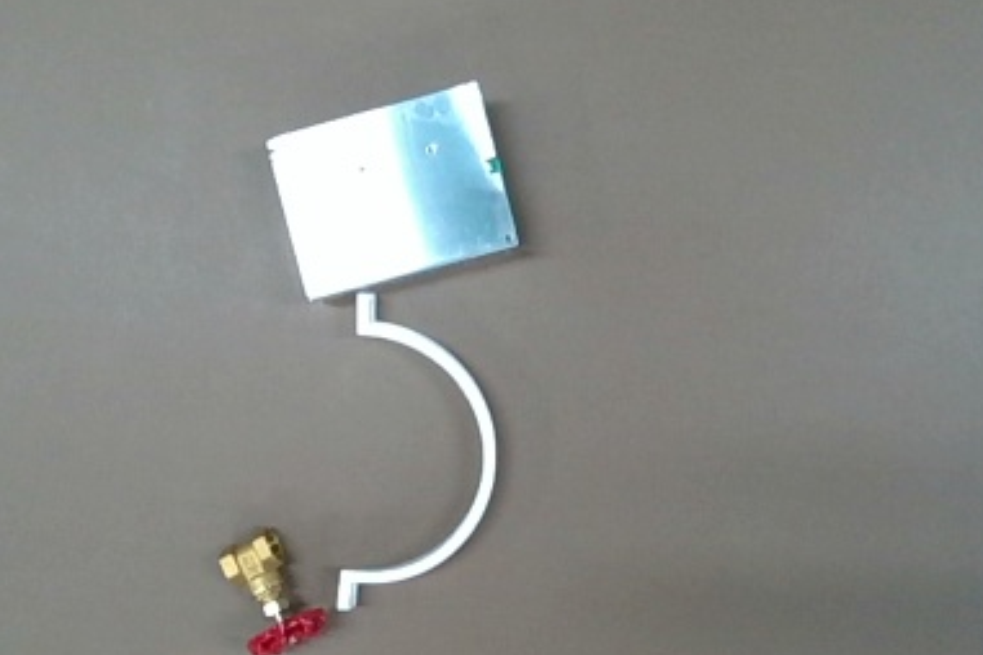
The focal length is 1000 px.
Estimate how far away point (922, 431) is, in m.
0.613
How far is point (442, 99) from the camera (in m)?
0.582
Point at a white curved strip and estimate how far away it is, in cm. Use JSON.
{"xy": [372, 326], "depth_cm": 61.3}
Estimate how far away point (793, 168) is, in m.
0.608
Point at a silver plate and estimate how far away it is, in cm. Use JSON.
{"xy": [396, 192], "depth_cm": 59.0}
